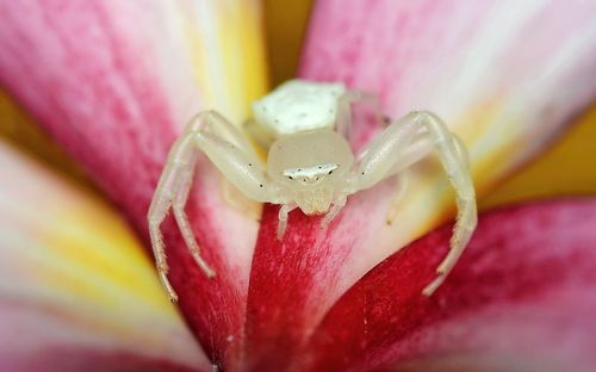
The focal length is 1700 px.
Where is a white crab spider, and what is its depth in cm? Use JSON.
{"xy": [308, 163], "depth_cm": 6.7}
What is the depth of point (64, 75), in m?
0.070
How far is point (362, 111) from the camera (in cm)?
7.2
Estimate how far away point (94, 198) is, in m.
0.067
